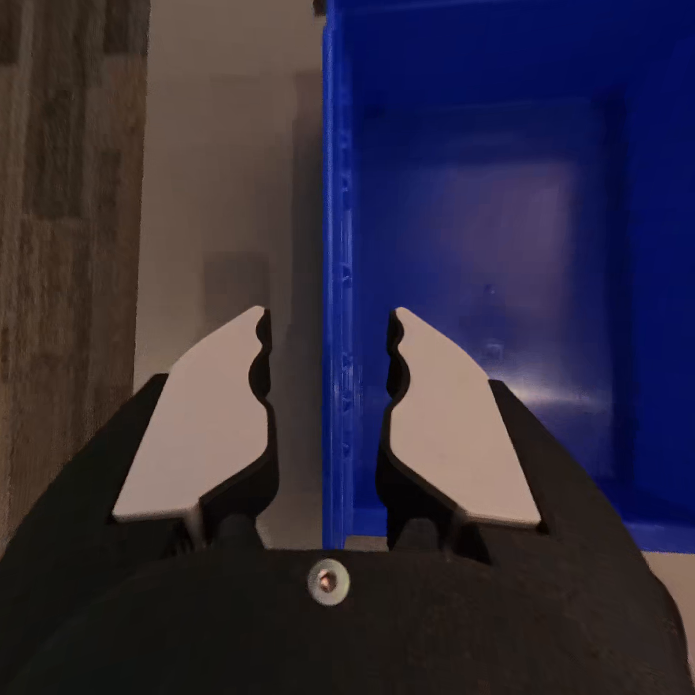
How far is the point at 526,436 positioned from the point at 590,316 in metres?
0.214

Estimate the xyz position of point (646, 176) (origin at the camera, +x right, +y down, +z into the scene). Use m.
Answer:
(0.191, -0.110, 0.231)

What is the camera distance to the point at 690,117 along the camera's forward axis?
0.203 m

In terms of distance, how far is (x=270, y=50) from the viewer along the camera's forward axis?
0.260 metres

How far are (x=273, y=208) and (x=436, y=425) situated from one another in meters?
0.231

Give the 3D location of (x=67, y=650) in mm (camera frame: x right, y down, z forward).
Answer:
(-34, 36, 43)

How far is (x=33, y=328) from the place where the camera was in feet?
3.395

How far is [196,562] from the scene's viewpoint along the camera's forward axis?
0.051m

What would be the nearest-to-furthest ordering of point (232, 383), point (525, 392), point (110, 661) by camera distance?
1. point (110, 661)
2. point (232, 383)
3. point (525, 392)

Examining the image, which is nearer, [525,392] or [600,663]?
[600,663]

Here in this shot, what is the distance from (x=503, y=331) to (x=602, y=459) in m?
0.105

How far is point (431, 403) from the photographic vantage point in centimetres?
8.7

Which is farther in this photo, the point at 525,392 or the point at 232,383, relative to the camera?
the point at 525,392

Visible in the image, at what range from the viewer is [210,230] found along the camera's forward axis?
0.264 meters

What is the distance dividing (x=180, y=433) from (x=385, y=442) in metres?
0.044

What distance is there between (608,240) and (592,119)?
0.279 ft

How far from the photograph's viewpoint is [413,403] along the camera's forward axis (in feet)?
0.284

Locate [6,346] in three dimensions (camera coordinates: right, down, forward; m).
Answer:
(-1.044, -0.004, 1.041)

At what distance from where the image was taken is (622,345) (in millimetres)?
246

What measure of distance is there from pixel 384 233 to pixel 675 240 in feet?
0.563

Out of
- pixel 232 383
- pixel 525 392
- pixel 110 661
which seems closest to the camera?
pixel 110 661

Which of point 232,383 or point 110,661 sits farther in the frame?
point 232,383

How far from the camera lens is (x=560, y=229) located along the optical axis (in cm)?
24.9
